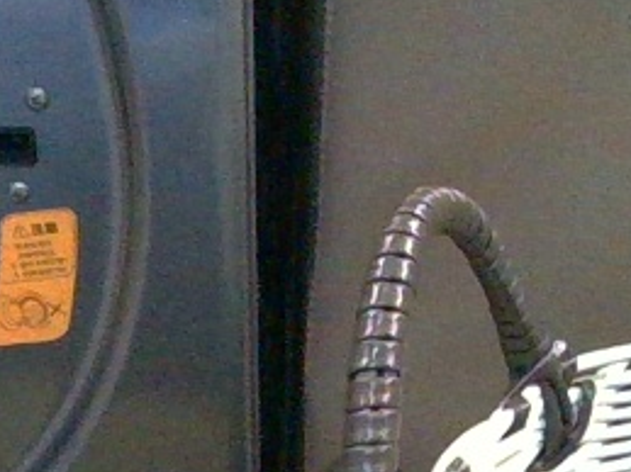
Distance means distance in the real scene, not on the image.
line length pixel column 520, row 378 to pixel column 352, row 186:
125 mm
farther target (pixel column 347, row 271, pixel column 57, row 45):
pixel column 347, row 271
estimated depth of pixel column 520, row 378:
293 mm
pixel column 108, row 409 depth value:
408 mm
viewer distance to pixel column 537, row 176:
388 mm
